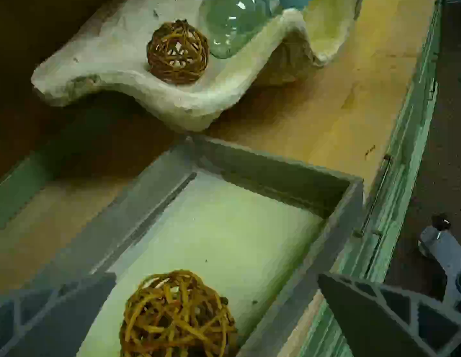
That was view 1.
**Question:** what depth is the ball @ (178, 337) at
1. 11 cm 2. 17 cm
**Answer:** 2

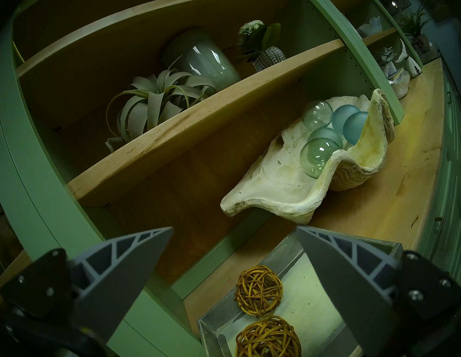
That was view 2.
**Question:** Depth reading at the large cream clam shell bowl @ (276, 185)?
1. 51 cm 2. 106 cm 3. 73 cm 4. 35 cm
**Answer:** 1

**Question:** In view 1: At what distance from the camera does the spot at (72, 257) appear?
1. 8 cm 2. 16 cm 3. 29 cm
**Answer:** 3

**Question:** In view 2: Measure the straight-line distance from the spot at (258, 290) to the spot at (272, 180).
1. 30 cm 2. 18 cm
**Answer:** 1

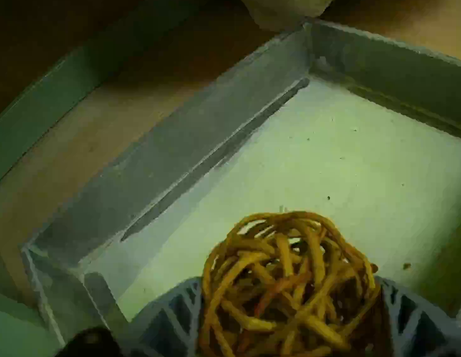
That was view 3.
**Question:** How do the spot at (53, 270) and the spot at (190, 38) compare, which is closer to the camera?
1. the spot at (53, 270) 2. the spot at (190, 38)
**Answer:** 1

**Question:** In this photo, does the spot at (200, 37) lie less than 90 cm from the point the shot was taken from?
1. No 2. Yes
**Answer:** 2

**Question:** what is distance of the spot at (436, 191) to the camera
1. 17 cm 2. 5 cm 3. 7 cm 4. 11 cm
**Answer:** 1

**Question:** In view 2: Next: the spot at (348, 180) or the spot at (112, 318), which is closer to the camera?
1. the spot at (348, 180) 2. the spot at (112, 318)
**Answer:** 2

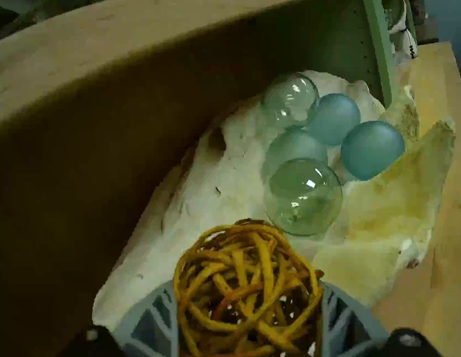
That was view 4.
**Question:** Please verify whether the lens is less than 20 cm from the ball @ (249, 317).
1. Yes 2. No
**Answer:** 1

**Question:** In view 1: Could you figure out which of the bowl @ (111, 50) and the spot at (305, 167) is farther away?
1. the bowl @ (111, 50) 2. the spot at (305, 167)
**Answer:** 1

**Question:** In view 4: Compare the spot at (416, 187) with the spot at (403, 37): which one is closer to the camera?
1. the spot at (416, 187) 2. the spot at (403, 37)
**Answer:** 1

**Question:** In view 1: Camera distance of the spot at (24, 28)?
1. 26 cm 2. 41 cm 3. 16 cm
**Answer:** 2

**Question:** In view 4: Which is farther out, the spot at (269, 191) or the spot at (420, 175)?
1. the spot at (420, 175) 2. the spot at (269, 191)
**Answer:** 2

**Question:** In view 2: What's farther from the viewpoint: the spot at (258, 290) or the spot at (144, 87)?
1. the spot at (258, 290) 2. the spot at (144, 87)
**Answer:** 2

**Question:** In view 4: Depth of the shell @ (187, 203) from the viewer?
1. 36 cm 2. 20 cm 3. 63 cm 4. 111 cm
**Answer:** 1

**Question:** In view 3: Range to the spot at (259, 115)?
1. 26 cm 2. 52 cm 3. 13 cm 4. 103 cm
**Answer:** 1

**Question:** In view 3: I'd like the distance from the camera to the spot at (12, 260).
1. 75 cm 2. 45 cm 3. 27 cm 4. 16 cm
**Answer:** 3

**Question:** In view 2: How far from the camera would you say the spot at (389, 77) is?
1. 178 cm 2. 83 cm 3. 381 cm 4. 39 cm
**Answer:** 2

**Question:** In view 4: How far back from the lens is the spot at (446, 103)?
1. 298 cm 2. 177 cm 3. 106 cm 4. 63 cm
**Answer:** 4

